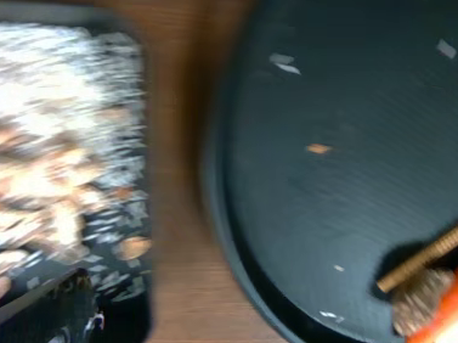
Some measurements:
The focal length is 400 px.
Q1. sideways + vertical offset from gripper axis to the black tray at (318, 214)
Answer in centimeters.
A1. right: 2.1 and down: 8.4

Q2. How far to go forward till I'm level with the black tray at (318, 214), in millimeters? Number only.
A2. 149

